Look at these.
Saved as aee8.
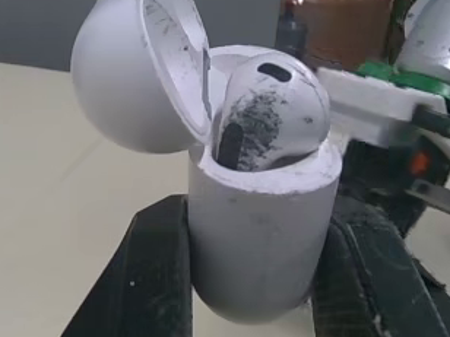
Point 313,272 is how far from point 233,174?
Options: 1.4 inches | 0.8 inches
0.8 inches

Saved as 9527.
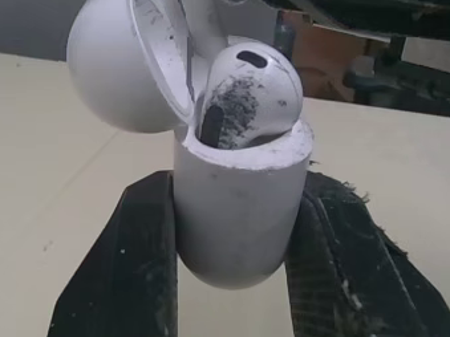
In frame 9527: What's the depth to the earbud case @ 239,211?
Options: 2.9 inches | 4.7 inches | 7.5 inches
2.9 inches

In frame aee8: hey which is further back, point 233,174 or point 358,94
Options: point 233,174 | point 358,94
point 358,94

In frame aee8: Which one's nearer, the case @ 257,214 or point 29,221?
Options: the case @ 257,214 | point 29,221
the case @ 257,214

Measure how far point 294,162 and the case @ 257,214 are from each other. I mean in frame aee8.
0.3 inches

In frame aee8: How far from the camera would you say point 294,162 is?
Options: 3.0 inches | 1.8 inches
3.0 inches

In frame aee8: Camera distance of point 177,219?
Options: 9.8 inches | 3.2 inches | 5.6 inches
3.2 inches

